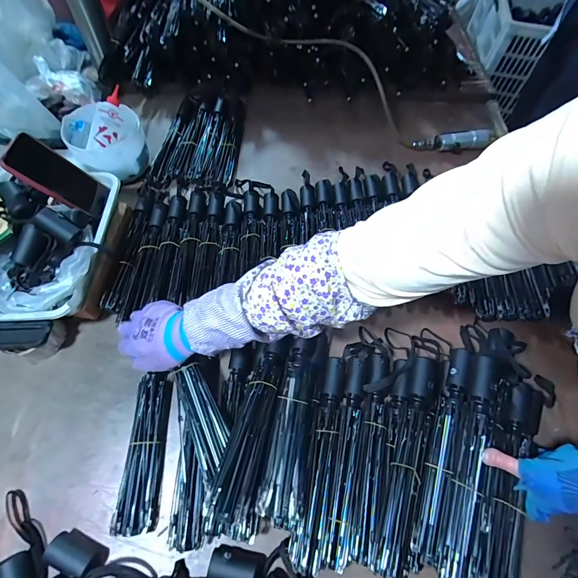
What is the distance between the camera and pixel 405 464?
408 mm

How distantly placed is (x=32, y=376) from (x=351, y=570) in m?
0.559

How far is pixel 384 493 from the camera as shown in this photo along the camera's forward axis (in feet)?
1.365

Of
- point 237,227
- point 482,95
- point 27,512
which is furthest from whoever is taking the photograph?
point 482,95

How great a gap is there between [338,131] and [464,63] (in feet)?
1.426

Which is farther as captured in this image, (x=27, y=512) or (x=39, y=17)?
(x=39, y=17)

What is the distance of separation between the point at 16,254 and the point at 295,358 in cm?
46.4

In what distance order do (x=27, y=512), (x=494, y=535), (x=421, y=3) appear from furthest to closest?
(x=421, y=3), (x=27, y=512), (x=494, y=535)

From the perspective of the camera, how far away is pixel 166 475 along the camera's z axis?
0.462 metres

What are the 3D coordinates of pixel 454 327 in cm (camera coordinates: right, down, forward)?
(29.9, 7.0, 57.2)

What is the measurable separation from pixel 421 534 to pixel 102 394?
1.635 ft

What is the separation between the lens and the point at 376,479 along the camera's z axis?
429 mm

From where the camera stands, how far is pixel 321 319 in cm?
35.6

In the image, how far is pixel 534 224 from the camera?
0.190 metres

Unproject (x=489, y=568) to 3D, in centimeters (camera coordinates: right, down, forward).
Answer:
(23.1, 32.2, 36.6)

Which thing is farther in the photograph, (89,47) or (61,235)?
(89,47)

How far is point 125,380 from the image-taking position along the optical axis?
1.696 feet

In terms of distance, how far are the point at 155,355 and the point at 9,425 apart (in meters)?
0.270

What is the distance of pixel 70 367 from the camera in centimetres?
53.3

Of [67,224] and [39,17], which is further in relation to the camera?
[39,17]

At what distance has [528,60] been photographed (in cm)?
109.4

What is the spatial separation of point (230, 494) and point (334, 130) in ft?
2.734

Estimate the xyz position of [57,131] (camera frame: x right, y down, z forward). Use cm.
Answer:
(-46.6, -31.7, 63.8)
